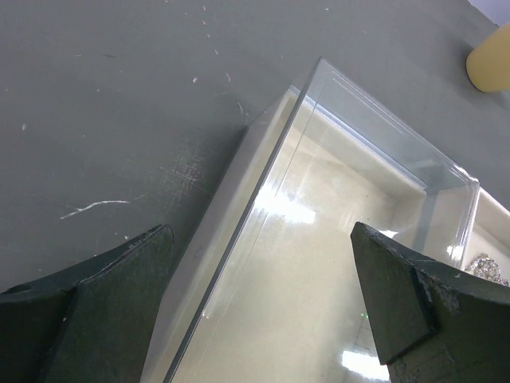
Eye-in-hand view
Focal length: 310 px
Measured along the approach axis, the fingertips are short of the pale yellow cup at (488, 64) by 28.7 centimeters.
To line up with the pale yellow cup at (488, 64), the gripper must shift right.
